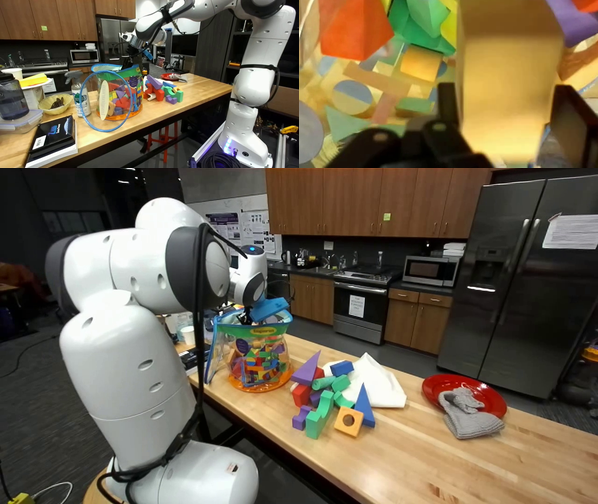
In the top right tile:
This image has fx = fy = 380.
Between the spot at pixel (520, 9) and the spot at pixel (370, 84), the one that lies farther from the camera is the spot at pixel (370, 84).
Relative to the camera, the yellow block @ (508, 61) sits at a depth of fourteen centimetres.
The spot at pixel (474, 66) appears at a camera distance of fourteen centimetres.
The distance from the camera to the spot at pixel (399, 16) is thirty-six centimetres.
